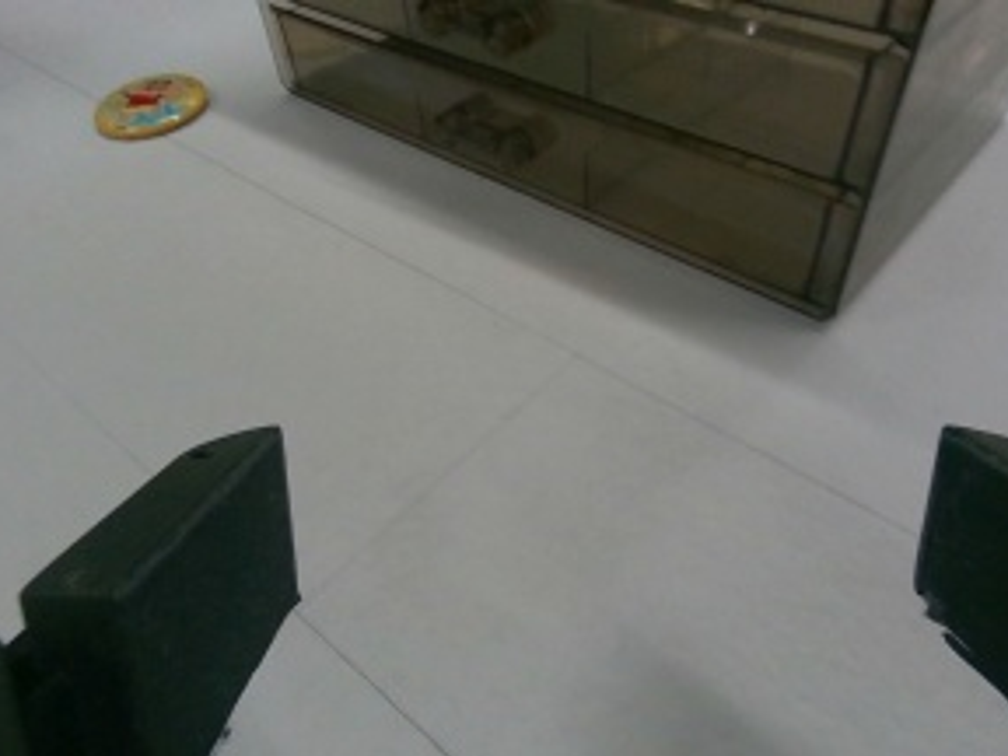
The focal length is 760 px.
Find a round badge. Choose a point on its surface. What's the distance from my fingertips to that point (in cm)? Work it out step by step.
Where the fingertips would meet: at (594, 477), depth ≈ 11.2 cm
Round badge: at (155, 103), depth ≈ 29.2 cm
Forward = object depth - fingertip depth = 29.2 - 11.2 = 18.0 cm
Right of the fingertips ≈ -15.5 cm
Down from the fingertips ≈ -13.1 cm
Total distance = √(forward² + right² + down²) = √(18.0² + (-15.5)² + (-13.1)²) = 27.1 cm
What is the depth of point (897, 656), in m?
0.139
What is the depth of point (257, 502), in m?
0.081
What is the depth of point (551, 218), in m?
0.234
